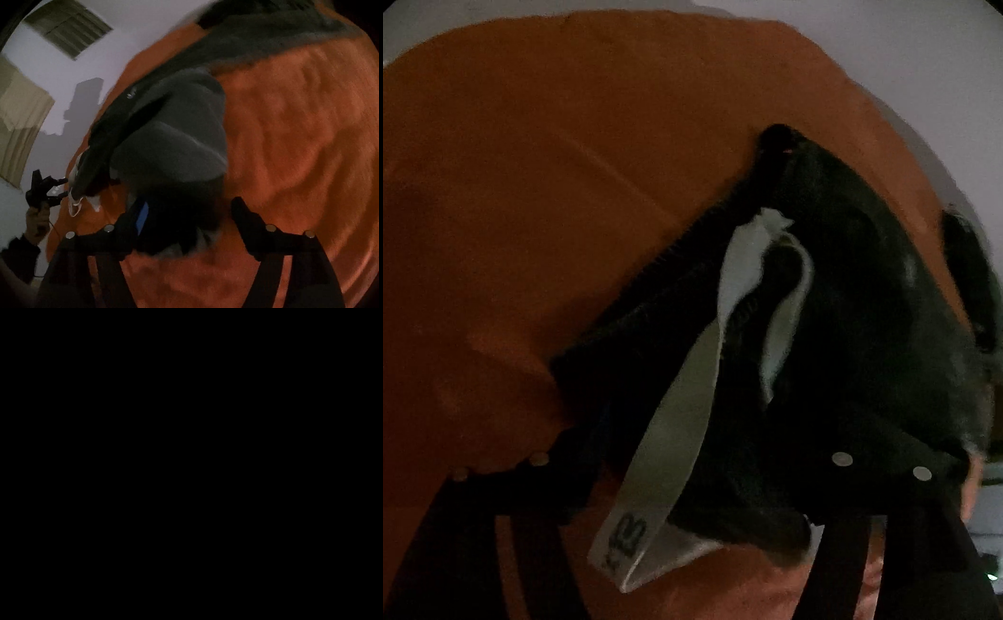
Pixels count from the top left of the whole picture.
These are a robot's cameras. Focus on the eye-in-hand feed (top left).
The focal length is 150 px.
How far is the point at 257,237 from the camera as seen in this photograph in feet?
0.22

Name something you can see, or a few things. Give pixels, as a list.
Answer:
- curtain (16,113)
- wall vent (68,31)

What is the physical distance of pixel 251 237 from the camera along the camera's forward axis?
6.8 cm
